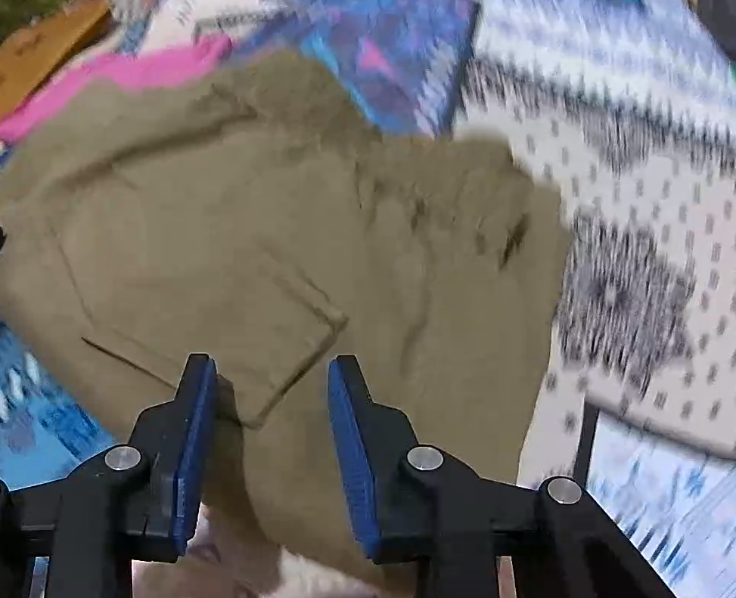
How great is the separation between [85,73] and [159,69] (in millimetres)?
113

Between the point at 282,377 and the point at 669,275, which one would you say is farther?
the point at 669,275

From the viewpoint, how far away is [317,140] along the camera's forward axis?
18.6 cm

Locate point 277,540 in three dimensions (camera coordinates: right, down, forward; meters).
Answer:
(-0.021, 0.065, 0.111)

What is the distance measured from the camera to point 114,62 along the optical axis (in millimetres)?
410

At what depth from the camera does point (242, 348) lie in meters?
0.131

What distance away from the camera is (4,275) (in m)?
0.149

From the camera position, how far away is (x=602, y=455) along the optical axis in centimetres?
16.4

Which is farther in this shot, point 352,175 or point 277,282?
point 352,175

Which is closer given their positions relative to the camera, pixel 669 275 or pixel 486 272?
pixel 486 272

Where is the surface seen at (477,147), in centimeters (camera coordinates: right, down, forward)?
(5.3, -6.9, 20.6)

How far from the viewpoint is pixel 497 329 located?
0.158 metres

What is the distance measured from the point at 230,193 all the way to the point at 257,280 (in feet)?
0.134

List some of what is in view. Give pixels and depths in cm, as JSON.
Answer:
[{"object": "bed", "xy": [660, 211], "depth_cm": 23.6}]

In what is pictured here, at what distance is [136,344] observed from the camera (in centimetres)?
12.9

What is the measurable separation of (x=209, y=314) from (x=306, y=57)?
0.490ft

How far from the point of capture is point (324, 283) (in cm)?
14.4

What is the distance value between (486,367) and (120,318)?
118 millimetres
